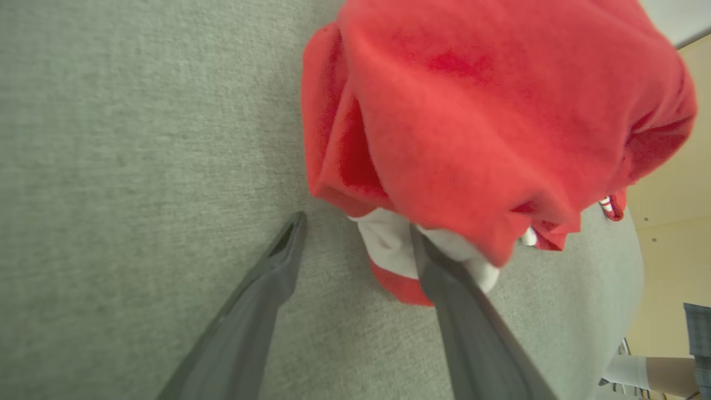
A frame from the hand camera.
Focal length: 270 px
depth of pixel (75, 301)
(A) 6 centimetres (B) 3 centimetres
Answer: A
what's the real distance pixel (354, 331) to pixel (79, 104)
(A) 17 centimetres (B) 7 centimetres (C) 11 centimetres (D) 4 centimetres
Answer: C
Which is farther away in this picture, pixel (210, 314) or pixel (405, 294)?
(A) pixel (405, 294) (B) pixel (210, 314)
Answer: A
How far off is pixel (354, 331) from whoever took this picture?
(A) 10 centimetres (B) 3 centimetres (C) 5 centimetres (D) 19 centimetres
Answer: A
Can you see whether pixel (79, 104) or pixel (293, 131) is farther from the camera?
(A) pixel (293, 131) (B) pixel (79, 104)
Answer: A
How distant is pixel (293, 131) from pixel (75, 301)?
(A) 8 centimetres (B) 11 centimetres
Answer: A
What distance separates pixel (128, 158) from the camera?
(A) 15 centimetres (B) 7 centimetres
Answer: B
